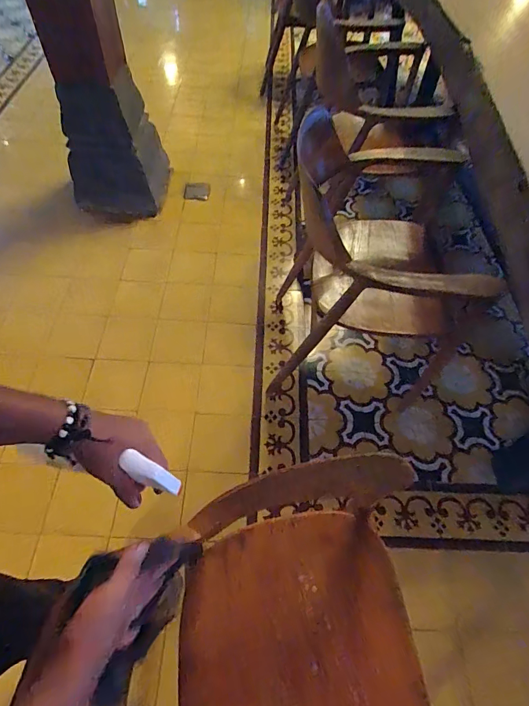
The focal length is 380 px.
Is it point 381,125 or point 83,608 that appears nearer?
point 83,608

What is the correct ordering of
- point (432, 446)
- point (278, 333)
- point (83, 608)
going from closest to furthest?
1. point (83, 608)
2. point (432, 446)
3. point (278, 333)

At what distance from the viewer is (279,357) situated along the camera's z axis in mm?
1485

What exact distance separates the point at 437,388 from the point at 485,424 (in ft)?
0.691

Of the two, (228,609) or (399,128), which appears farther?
(399,128)

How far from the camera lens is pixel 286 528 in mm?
781

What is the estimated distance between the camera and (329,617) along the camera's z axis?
0.707m

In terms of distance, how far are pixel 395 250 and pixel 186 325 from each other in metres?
0.873

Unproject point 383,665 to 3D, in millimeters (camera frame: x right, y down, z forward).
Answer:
(201, 527, 641)

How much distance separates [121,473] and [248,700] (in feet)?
1.743

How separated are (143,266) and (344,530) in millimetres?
1378

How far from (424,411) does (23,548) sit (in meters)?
1.384

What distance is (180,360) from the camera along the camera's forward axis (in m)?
1.459

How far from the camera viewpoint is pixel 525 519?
1227 mm

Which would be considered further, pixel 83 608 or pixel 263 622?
pixel 263 622

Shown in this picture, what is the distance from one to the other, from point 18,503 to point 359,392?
119.6 cm

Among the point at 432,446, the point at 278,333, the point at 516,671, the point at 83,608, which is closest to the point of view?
the point at 83,608

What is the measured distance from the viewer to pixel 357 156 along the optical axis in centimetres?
120.6

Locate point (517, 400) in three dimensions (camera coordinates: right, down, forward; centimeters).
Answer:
(99.1, 18.5, 148.5)

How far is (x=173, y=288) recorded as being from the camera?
169.5 cm

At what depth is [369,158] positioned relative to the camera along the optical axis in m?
1.216

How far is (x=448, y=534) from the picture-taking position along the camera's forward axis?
3.895 ft

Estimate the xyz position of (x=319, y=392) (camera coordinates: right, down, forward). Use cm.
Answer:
(21.2, 15.2, 145.5)
